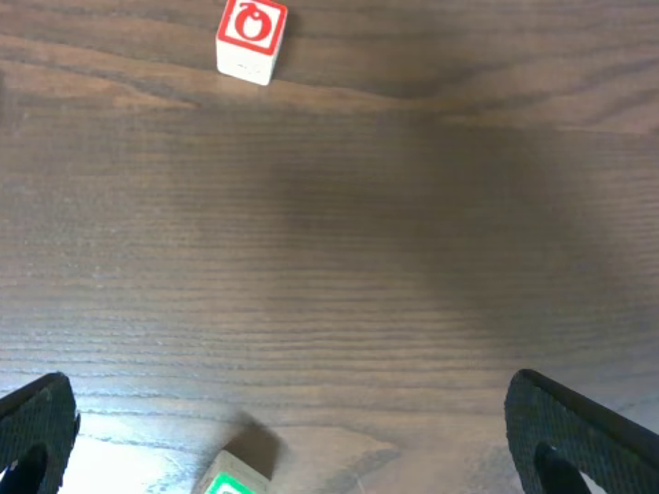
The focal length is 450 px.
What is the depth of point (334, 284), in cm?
23.6
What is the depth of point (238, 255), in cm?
23.3
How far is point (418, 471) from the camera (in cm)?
22.8
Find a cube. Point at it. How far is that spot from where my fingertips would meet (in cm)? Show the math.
Where the fingertips would meet: at (283, 408), depth: about 9.5 cm
Cube: at (256, 40), depth: about 21.8 cm
Forward = object depth - fingertip depth = 21.8 - 9.5 = 12.3 cm
Right of the fingertips: about -1.4 cm
Down from the fingertips: about -13.5 cm
Distance = sqrt(forward^2 + right^2 + down^2) = sqrt(12.3^2 + (-1.4)^2 + (-13.5)^2) = 18.3 cm
